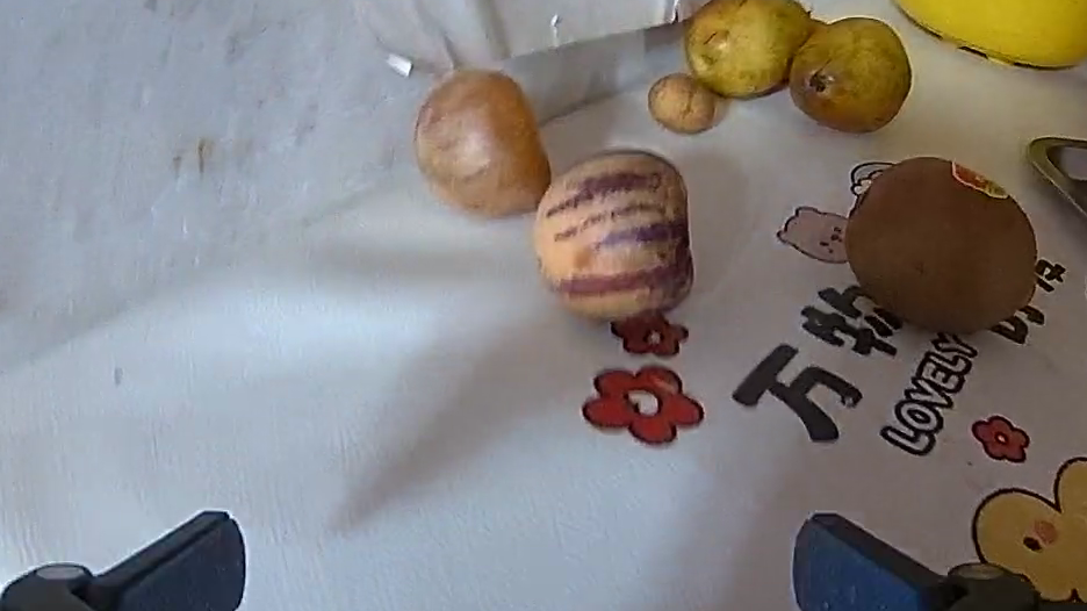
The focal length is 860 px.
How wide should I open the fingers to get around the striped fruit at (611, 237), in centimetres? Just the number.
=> 4.2
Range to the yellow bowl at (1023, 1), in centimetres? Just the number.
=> 45.1
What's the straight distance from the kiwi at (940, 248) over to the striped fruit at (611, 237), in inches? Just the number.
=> 4.0
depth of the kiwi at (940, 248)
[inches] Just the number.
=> 9.2
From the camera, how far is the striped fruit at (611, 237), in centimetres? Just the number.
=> 22.4
